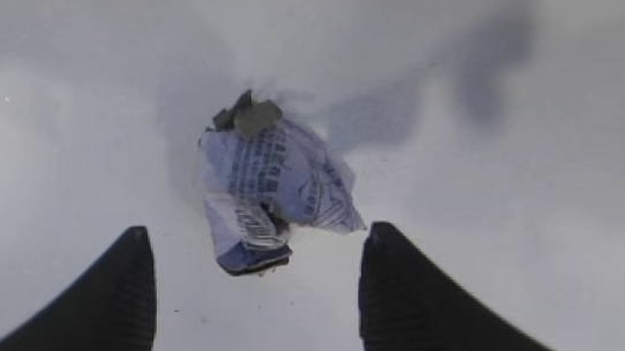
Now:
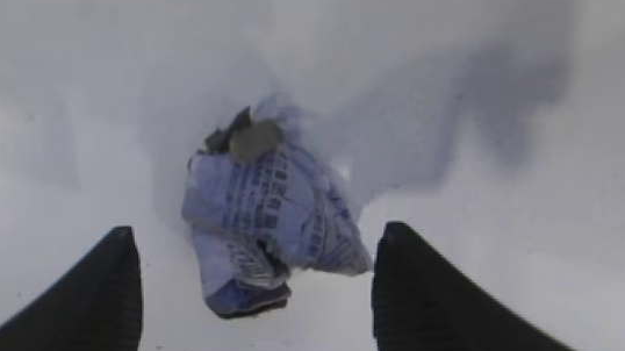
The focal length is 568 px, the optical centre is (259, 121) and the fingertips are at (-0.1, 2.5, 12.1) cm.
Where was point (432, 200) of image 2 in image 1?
[407, 155]
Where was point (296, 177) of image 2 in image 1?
[294, 149]
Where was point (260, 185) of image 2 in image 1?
[261, 156]
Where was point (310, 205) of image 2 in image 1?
[306, 172]
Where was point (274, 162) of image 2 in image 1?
[274, 137]
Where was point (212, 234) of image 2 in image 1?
[221, 201]
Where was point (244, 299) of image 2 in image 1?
[251, 258]
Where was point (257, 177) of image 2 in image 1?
[259, 149]
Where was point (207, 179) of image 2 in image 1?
[215, 152]
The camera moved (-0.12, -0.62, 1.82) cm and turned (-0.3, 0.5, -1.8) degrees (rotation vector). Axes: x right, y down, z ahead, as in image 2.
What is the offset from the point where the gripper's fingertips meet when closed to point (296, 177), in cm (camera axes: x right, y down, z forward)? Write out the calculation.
Same point in image 1: (294, 149)
Lens distortion: small
Corrected for the turn = (294, 149) rotated by (0.3, -0.5, 1.8) degrees = (288, 147)
Shift in y = 147 - 177 = -30 px
Pixels from centre = 147 - 121 = 26 px
Depth = (focal length * move down - pixels from centre * move ahead) / shift = (568 * (-0.62) - 26 * 1.82) / (-30) = (-352.16 - 47.32) / (-30) = -399.48 / (-30) = 13.3 cm
Right of the camera = (x - centre x) * depth / focal length = (296 - 259) * 13.3 / 568 = 0.9 cm
Down from the camera = (y - centre y) * depth / focal length = (177 - 121) * 13.3 / 568 = 1.3 cm
From the fingertips = (right, down, depth) - fingertips = (0.9, 1.3, 13.3) - (-0.1, 2.5, 12.1) = (1.0, -1.2, 1.2) cm
Between the fingers? no
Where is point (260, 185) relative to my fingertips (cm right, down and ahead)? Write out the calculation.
Same point in image 1: (261, 156)
Lens distortion: small
Corrected for the turn = (261, 156) rotated by (0.3, -0.5, 1.8) degrees = (255, 153)
Shift in y = 153 - 185 = -32 px
Pixels from centre = 153 - 121 = 32 px
Depth = (focal length * move down - pixels from centre * move ahead) / shift = (568 * (-0.62) - 32 * 1.82) / (-32) = (-352.16 - 58.24) / (-32) = -410.4 / (-32) = 12.8 cm
Right of the camera = (x - centre x) * depth / focal length = (260 - 259) * 12.8 / 568 = 0.0 cm
Down from the camera = (y - centre y) * depth / focal length = (185 - 121) * 12.8 / 568 = 1.4 cm
From the fingertips = (right, down, depth) - fingertips = (0.0, 1.4, 12.8) - (-0.1, 2.5, 12.1) = (0.1, -1.1, 0.7) cm
Between the fingers? maybe
